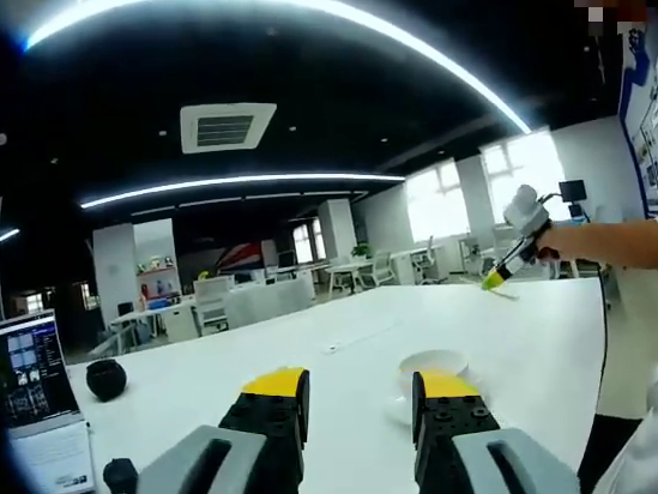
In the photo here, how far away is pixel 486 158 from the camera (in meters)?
4.09

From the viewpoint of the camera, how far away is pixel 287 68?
1819 millimetres

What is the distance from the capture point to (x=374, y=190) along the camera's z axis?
6327mm

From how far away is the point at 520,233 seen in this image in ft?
1.09

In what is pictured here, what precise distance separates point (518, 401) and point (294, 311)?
45.04 inches

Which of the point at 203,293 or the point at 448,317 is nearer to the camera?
the point at 448,317

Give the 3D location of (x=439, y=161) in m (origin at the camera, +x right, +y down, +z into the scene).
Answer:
(2.371, -1.910, 4.960)

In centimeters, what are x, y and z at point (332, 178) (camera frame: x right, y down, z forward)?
(5.7, -135.9, 489.0)

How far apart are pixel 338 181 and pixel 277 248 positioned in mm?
2081

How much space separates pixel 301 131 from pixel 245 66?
1.40m

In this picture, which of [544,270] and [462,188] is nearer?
[544,270]

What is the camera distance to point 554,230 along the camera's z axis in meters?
0.29

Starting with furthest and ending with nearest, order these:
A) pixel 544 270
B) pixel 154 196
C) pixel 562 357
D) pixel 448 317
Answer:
pixel 154 196 → pixel 544 270 → pixel 448 317 → pixel 562 357

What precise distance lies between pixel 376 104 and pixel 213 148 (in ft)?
6.49

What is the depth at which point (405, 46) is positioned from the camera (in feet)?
5.50

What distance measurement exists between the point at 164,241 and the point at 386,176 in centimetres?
462.5

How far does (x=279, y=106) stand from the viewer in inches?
92.86

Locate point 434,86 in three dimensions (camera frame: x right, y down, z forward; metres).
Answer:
(1.168, -1.892, 2.340)

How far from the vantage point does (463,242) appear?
4660 mm

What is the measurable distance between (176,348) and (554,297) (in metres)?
1.32

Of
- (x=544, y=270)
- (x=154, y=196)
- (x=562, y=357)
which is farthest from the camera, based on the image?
(x=154, y=196)

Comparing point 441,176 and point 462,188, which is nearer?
point 462,188

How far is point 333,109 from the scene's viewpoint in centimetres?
264.5
